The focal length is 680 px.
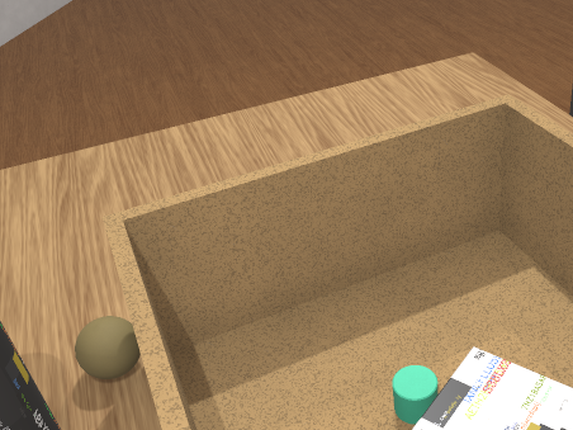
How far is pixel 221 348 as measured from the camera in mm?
492

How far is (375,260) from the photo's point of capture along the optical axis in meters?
0.520

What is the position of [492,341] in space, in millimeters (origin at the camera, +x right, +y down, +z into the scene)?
(142, 88, 453)

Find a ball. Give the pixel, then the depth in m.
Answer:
[107, 348], 0.464 m

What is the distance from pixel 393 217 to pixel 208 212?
14.2cm

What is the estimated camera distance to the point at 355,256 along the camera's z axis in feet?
1.676

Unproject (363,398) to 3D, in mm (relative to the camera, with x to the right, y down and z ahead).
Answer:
(49, 119, 433)

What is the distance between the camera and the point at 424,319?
18.98 inches

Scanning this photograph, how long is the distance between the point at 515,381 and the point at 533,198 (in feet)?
0.639

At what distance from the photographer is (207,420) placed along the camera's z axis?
0.441m

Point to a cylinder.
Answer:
[413, 392]

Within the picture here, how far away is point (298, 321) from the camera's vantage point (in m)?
0.501

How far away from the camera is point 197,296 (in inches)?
18.84

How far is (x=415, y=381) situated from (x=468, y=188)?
176 millimetres

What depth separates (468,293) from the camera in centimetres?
49.6
